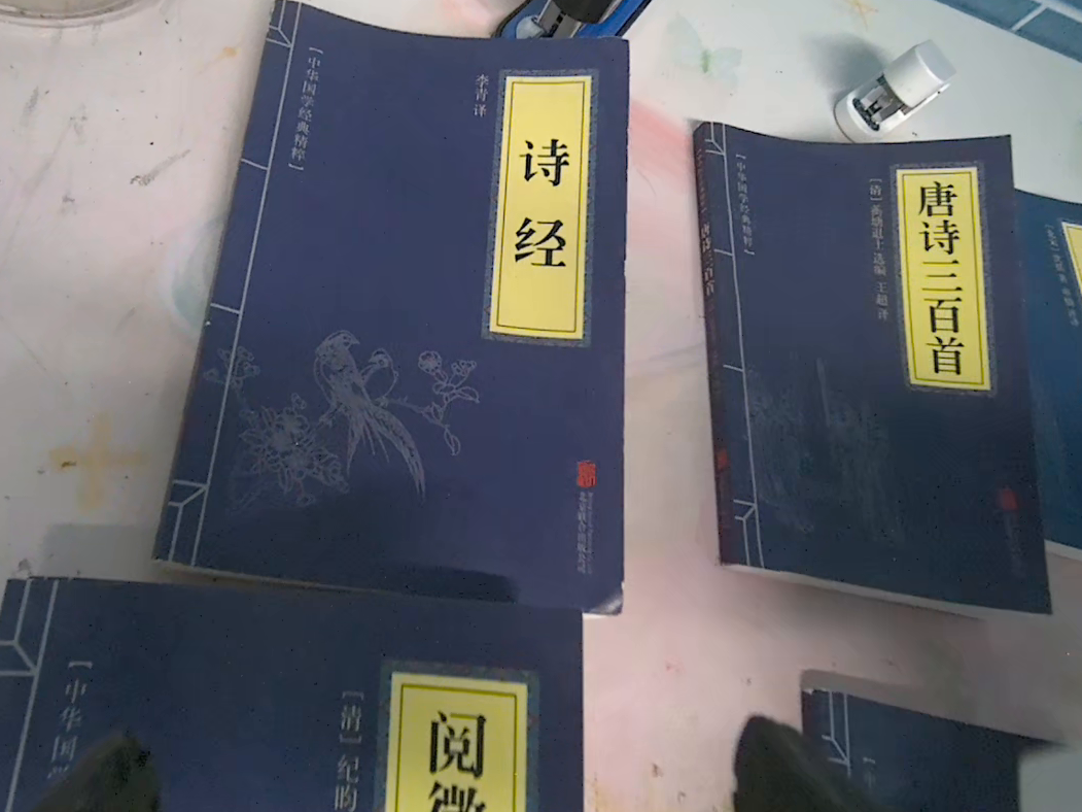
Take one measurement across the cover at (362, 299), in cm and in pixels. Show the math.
Actual size ≈ 12.4 cm
Opposite edges: (216, 283), (623, 329)
Size in pixels = √((623 − 216)² + (329 − 283)²) = 410 px
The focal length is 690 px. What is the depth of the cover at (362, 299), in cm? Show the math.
Distance from the camera = focal length × actual size / size in pixels = 690 × 12.4 / 410 = 20.9 cm
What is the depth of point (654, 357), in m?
0.259
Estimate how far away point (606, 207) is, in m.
0.227
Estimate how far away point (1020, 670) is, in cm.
26.7
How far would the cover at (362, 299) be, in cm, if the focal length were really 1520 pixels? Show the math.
Distance from the camera = focal length × actual size / size in pixels = 1520 × 12.4 / 410 = 46.0 cm
